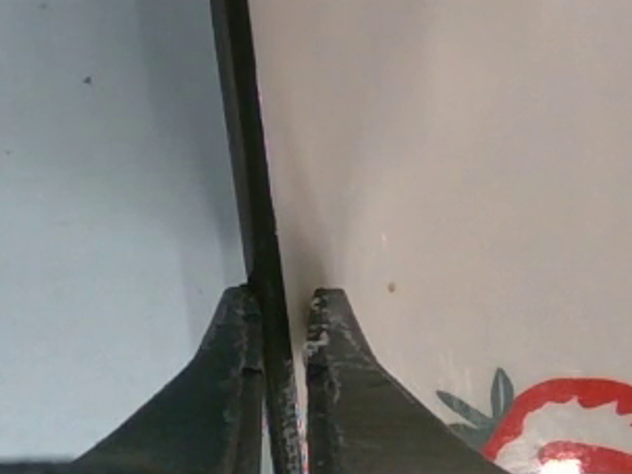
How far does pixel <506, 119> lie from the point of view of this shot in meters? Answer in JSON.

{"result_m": 0.15}

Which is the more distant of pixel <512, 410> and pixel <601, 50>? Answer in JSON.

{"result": "pixel <512, 410>"}

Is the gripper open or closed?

The gripper is nearly closed, with just a narrow gap between its fingertips.

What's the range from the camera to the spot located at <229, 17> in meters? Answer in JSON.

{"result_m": 0.14}

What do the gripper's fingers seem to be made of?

Worn rubber or plastic

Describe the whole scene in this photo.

Two dark gripper fingers reach up from the bottom of the view, close to a long, thin black strip or edge. A pale bluish surface with a few dark specks lies to the left of the strip, and a beige surface lies to the right. In the lower right corner, the beige surface has a red and white design with grey-green leaf shapes.

